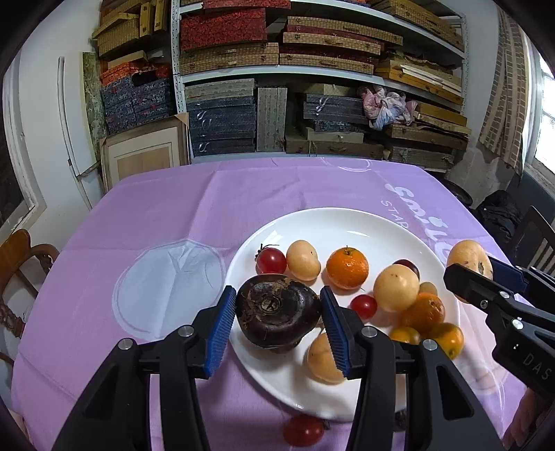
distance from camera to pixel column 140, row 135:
95 cm
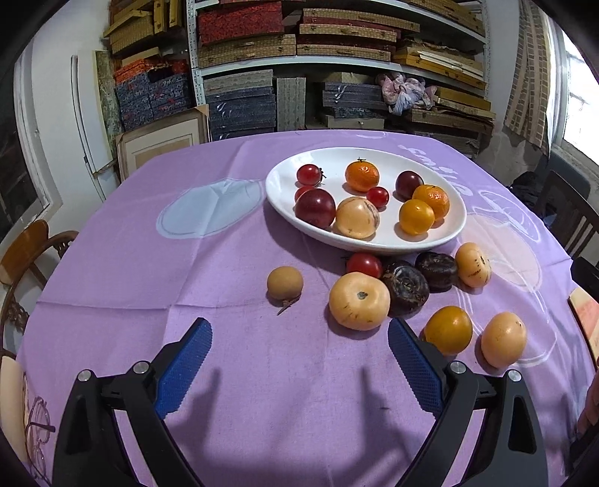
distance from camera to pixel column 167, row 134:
102 cm
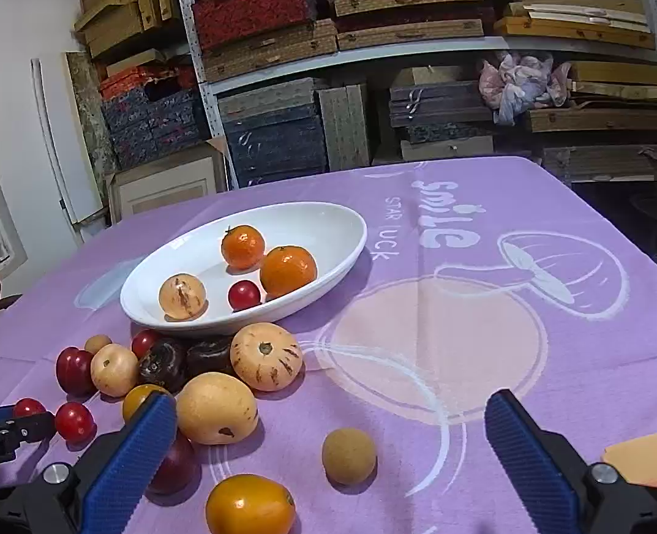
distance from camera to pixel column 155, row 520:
16 cm
